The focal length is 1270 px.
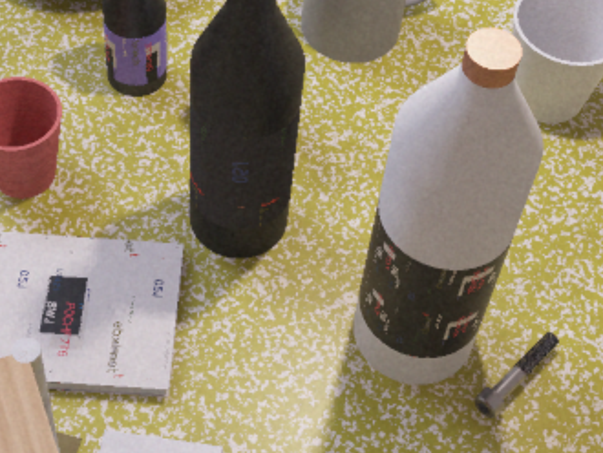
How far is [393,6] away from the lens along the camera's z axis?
3.395 feet

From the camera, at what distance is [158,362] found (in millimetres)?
897

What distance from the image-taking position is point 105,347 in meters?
0.90

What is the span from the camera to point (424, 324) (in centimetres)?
84.5

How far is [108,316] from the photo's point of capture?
2.996ft

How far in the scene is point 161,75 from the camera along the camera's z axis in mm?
1038

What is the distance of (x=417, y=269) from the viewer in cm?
79.6

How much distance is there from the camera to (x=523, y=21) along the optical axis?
1.03 meters

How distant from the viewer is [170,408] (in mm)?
893
